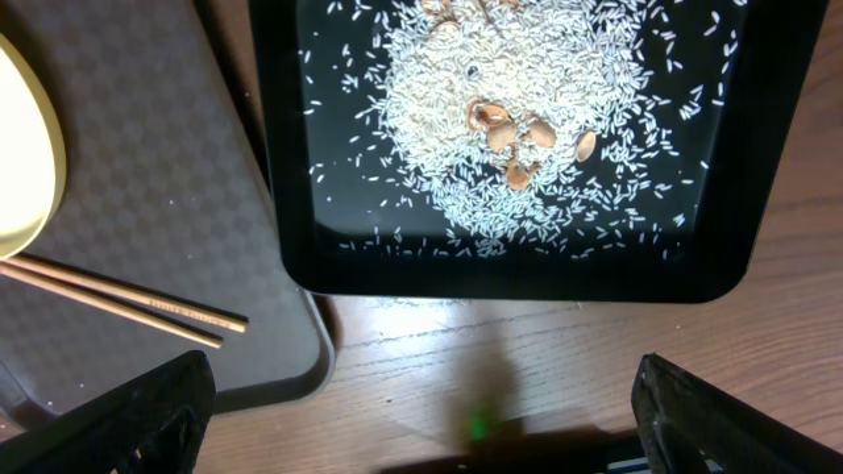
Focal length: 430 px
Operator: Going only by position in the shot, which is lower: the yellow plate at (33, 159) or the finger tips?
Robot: the finger tips
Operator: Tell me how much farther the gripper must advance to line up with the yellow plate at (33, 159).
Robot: around 206 mm
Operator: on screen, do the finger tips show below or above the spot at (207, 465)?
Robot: above
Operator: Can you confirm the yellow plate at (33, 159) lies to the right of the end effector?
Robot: no
